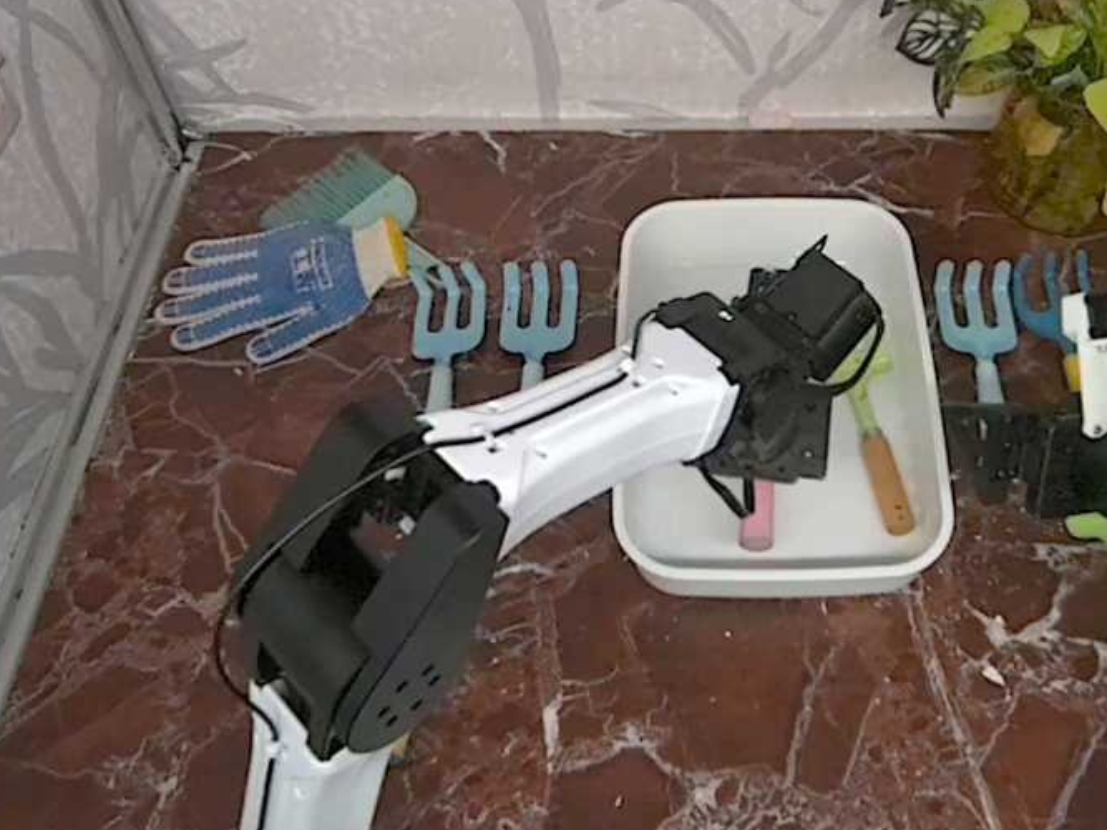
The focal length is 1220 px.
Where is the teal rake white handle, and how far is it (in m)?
(448, 346), 1.062 m
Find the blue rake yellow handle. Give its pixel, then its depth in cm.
(1024, 271), 109.6 cm
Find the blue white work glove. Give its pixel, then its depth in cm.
(271, 292), 110.0 cm
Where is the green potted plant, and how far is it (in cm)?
(1099, 92), 94.5 cm
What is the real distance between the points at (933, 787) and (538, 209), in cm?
60.8
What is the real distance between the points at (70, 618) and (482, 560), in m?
0.582
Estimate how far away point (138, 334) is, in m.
1.095
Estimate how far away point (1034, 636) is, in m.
0.904
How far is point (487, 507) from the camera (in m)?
0.507
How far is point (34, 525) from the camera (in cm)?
101.1
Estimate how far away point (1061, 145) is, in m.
1.093
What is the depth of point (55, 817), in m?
0.822
